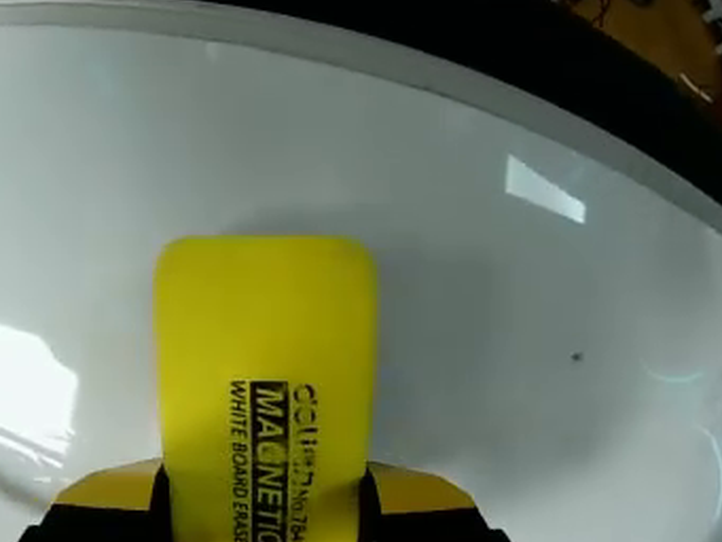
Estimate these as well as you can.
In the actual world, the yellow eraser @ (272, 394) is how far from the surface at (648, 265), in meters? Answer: 0.169 m
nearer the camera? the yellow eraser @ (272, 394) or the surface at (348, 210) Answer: The yellow eraser @ (272, 394) is nearer.
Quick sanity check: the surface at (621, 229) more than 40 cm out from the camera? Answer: No.
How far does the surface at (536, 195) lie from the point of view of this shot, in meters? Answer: 0.153 m.
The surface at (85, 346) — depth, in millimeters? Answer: Estimated at 114 mm.
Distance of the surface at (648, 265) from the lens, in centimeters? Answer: 16.7 cm, roughly.
